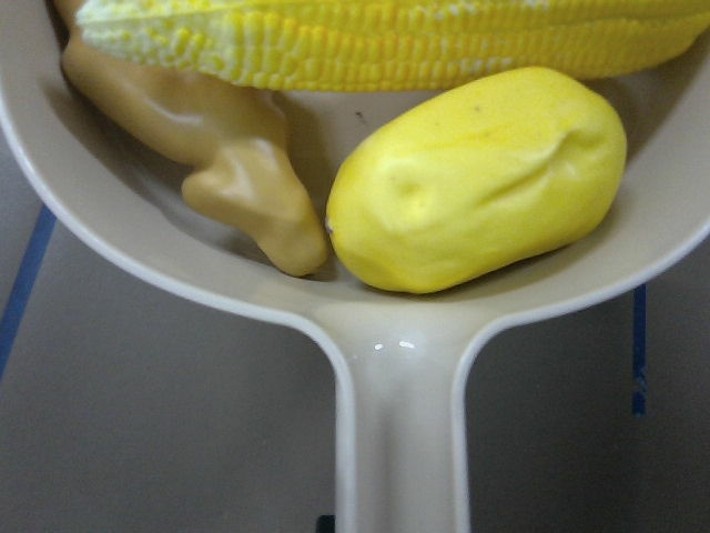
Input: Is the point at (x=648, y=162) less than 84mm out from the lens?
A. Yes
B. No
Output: B
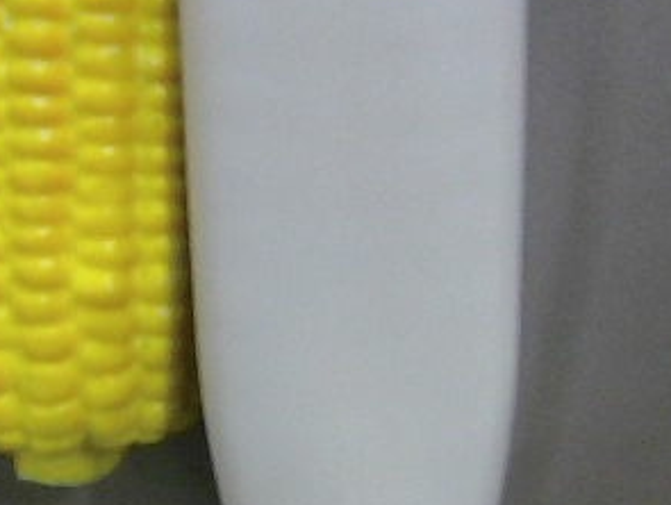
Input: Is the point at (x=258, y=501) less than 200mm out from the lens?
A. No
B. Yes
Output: B
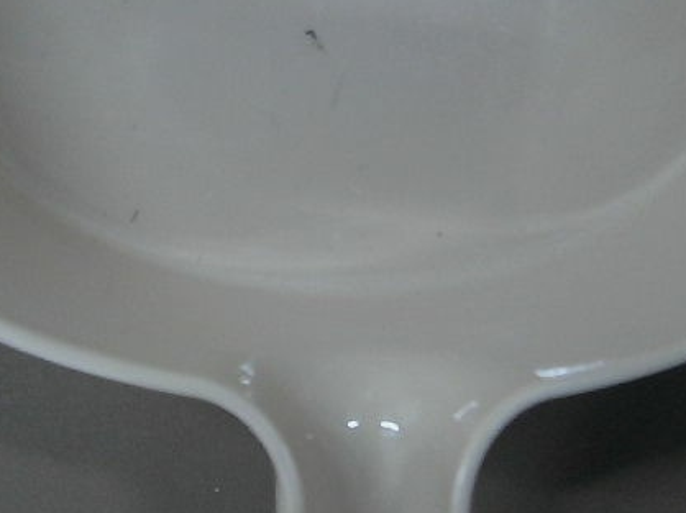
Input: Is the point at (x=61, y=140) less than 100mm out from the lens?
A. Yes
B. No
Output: B
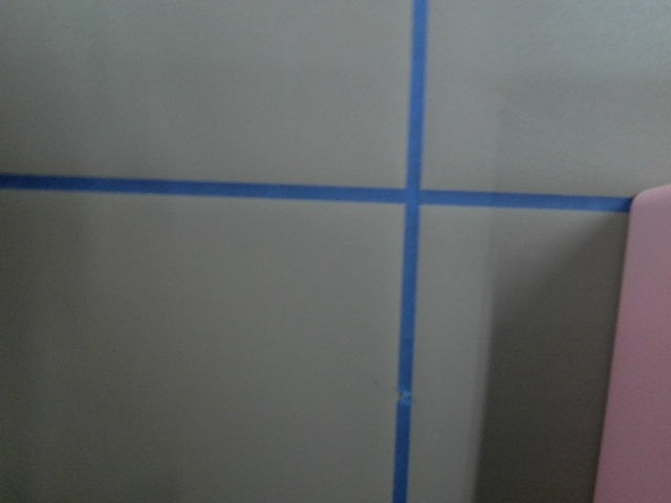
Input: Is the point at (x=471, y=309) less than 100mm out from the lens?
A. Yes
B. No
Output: B
